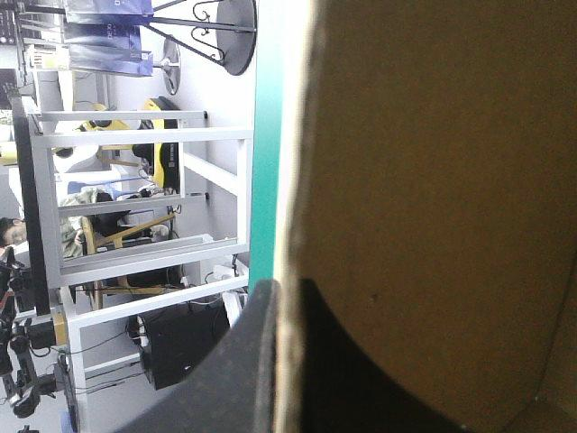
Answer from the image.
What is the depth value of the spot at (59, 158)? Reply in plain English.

Roughly 16.7ft.

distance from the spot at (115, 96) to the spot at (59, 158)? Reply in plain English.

Somewhere around 4.5ft.

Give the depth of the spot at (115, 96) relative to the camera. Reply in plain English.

The spot at (115, 96) sits about 20.0ft away.

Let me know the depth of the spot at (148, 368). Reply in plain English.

Roughly 9.9ft from the viewpoint.

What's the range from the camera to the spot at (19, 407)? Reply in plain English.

Roughly 8.4ft.

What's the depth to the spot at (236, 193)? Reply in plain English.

Estimated at 10.4ft.

